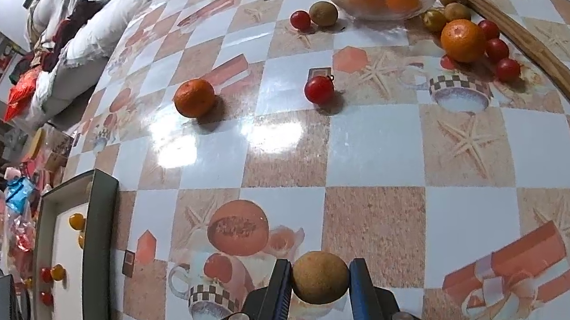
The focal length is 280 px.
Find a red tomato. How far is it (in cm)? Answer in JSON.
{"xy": [319, 89], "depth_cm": 18.9}
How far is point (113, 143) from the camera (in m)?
0.276
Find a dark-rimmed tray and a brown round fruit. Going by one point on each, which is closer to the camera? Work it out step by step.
Dark-rimmed tray: at (102, 216), depth ≈ 22.5 cm
Brown round fruit: at (320, 277), depth ≈ 10.7 cm
Depths: 10.7 < 22.5
Closer: brown round fruit
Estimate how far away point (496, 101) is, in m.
0.166
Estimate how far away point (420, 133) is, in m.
0.176
